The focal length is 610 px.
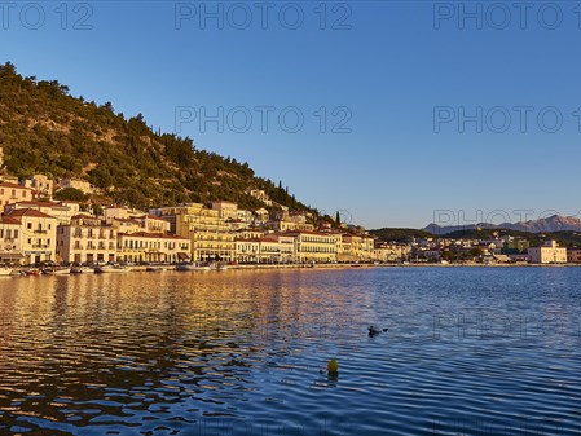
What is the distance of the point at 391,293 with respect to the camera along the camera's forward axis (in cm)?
6123

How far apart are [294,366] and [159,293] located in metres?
34.8

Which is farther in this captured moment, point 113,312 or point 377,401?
point 113,312

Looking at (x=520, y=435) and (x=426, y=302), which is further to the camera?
(x=426, y=302)

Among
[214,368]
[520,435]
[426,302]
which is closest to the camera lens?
[520,435]

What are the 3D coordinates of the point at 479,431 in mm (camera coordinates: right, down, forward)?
(3898, 4406, 12595)

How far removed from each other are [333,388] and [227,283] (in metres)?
54.3

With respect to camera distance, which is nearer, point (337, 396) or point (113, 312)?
point (337, 396)

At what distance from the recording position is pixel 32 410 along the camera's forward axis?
46.2 feet

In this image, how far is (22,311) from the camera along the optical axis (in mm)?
35217

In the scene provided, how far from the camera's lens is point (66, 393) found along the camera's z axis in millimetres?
15761

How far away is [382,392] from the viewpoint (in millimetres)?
16130

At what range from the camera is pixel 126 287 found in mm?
58759

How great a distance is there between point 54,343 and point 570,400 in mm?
18214

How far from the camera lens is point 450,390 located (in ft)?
53.8

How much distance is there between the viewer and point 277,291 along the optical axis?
2312 inches

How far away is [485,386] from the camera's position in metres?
16.9

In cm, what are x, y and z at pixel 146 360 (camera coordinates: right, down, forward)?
(-481, 477, 2065)

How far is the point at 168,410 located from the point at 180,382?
313 centimetres

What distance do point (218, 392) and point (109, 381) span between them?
3.42 metres

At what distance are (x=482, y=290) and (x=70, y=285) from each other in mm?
44247

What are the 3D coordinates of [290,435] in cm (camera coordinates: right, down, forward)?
(0, 439, 1239)

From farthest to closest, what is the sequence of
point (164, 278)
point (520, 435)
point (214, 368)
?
point (164, 278), point (214, 368), point (520, 435)
